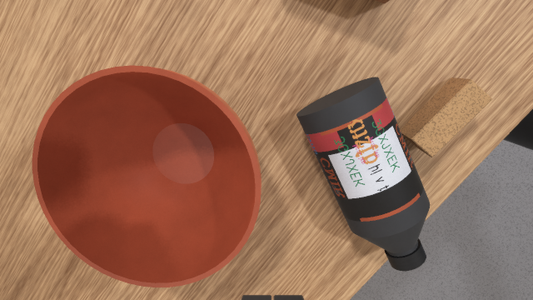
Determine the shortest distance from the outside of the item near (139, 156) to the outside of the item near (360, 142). 40 mm
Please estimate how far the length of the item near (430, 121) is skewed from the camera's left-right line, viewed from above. 50°
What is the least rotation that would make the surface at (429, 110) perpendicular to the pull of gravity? 90°
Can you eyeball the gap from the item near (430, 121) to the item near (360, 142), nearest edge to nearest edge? 6 mm
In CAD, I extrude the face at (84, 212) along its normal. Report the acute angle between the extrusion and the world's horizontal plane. 19°
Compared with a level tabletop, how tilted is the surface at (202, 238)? 62°
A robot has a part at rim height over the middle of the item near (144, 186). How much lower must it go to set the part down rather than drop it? 83 mm
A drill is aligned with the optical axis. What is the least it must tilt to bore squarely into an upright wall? 75°
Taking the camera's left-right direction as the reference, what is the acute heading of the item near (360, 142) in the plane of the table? 64°
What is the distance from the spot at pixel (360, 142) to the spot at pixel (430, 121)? 68 mm
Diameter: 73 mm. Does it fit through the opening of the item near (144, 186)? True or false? true
